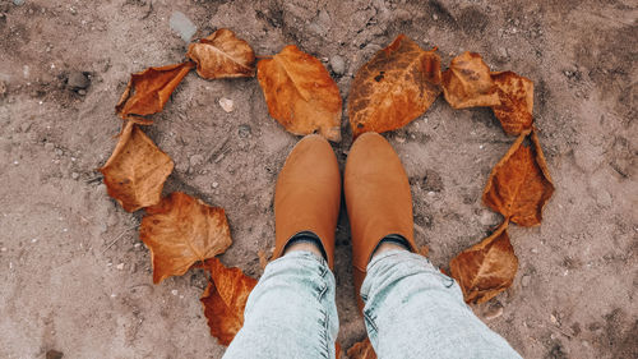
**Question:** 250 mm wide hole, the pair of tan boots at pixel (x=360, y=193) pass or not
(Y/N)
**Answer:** Y

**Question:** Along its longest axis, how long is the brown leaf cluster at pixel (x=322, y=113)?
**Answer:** 601 mm

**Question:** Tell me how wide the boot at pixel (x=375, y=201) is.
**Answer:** 92 mm

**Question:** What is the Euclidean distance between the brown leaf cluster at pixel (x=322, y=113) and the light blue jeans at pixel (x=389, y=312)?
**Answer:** 299 mm

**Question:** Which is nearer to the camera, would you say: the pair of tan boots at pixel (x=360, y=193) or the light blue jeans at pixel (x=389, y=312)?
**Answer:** The light blue jeans

